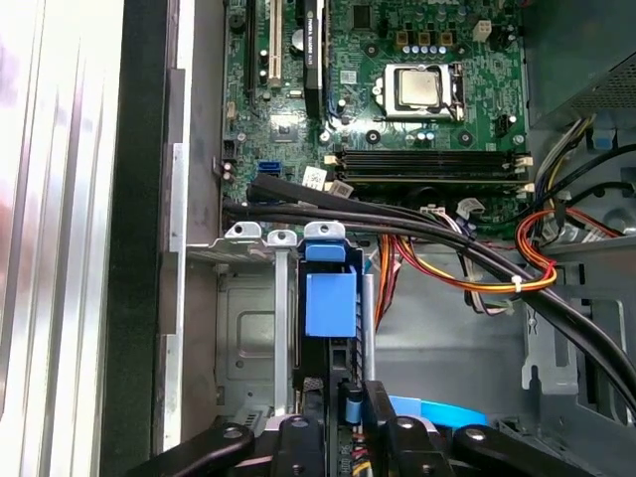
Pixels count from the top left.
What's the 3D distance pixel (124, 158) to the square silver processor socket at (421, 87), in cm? 24.5 centimetres
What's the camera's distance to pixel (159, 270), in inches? 5.9 inches
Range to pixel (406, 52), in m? 0.320 metres
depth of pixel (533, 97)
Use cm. 32.3 centimetres
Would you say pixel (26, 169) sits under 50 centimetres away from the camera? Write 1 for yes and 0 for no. 1
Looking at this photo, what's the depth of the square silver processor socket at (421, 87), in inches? 12.4 inches
